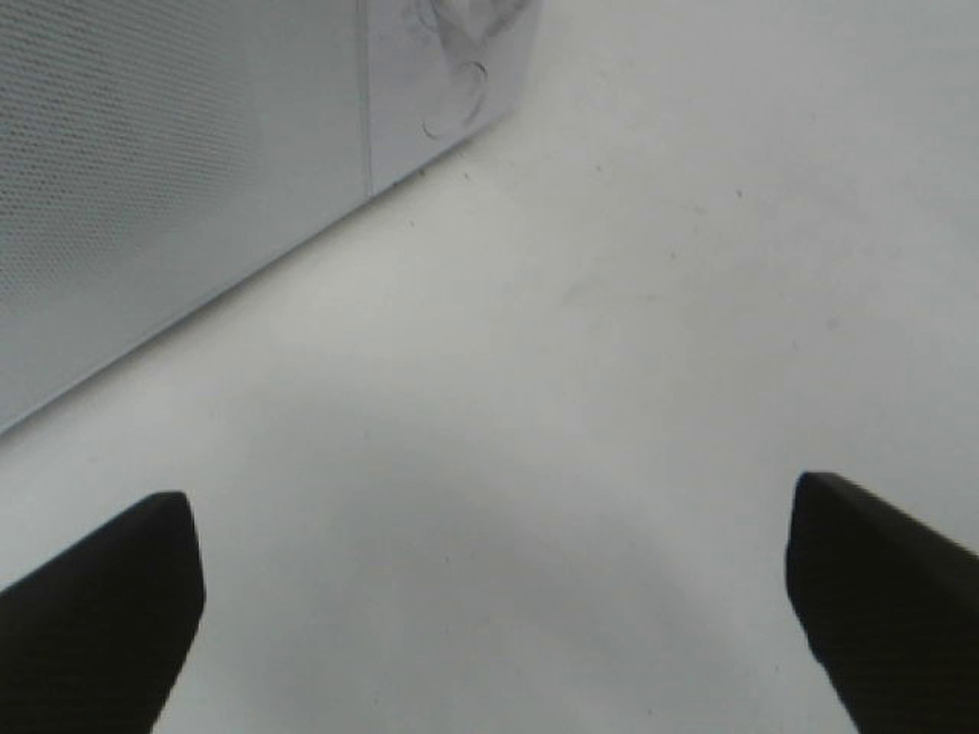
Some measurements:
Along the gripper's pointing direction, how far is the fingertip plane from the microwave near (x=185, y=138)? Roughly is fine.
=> 14 centimetres
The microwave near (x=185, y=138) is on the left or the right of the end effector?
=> Left
